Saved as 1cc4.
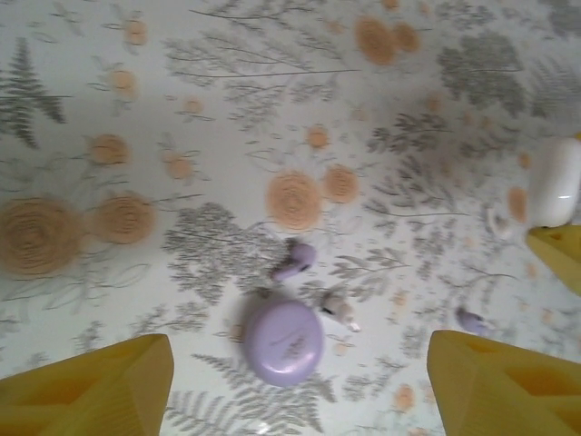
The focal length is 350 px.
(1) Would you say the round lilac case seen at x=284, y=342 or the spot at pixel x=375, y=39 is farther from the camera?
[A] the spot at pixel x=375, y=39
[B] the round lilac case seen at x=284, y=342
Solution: A
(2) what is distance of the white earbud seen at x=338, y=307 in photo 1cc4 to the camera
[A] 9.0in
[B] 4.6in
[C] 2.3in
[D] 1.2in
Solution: A
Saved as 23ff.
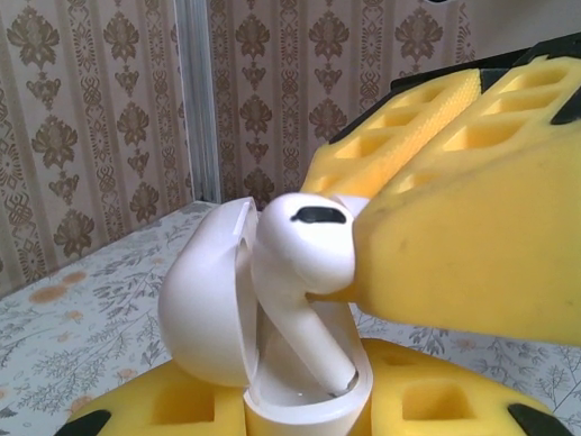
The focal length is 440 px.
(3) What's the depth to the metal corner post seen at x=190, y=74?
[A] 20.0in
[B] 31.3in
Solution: B
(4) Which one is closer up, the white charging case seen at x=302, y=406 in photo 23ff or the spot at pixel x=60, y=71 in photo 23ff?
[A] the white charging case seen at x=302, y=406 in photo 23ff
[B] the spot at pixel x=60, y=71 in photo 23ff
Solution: A
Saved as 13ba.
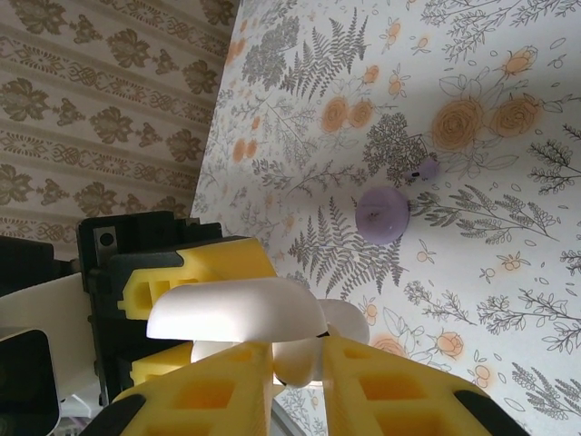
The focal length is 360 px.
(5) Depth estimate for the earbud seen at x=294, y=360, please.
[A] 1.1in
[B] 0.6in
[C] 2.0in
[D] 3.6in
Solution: D
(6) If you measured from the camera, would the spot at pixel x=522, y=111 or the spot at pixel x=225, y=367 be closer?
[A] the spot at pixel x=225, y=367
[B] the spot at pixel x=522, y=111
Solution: A
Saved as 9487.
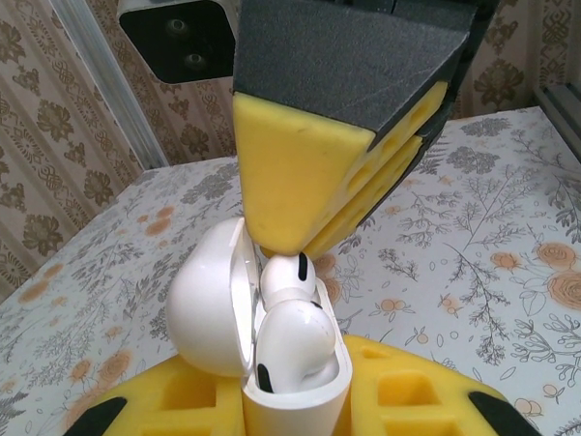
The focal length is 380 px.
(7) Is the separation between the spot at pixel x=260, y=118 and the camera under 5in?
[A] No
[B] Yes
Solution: B
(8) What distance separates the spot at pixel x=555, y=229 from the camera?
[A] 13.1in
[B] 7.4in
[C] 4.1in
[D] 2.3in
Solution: A
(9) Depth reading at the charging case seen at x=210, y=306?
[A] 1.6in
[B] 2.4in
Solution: B
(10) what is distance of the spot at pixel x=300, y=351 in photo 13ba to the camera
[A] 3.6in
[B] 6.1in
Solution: A
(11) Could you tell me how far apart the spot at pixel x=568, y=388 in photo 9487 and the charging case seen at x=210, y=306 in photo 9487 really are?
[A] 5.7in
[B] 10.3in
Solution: B
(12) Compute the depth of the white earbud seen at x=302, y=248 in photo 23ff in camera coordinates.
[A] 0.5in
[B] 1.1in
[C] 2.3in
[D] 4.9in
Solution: C
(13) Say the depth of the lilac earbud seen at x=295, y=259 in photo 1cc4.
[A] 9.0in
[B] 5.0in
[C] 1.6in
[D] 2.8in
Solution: A
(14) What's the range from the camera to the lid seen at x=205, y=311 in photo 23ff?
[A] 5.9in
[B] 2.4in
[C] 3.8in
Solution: B
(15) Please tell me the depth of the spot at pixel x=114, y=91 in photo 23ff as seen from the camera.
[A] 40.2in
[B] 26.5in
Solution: B
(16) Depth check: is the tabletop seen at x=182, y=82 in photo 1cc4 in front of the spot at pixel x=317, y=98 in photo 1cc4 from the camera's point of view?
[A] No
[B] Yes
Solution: B
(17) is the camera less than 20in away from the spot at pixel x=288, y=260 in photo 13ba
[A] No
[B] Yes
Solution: B
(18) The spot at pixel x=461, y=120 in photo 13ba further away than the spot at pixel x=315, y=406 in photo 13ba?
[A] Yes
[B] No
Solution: B
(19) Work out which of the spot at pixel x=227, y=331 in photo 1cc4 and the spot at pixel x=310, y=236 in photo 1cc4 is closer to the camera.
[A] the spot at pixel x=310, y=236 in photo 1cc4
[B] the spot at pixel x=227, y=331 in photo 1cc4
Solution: B
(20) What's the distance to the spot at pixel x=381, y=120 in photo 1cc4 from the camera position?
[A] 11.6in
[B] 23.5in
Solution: A
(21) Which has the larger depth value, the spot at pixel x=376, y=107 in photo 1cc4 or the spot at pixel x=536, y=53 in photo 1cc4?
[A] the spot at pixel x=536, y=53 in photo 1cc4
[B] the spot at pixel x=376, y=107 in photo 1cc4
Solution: A
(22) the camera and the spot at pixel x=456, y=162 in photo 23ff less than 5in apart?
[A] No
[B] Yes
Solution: B
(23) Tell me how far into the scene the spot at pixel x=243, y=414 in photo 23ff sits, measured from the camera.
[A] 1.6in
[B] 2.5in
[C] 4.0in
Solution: B
